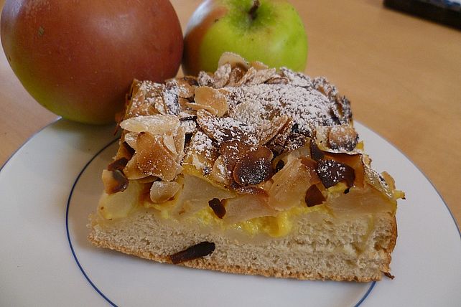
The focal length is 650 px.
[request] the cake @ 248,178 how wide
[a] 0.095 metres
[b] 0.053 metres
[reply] a
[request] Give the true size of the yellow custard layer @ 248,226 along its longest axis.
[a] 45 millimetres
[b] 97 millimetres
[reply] b
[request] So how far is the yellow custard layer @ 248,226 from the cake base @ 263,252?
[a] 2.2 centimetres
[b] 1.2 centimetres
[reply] b
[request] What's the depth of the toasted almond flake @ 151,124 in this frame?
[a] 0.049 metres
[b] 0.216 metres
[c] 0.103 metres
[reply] b
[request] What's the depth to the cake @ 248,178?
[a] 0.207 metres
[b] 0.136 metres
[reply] a
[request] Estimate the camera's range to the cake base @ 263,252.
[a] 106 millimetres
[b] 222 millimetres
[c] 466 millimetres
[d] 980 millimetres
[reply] b
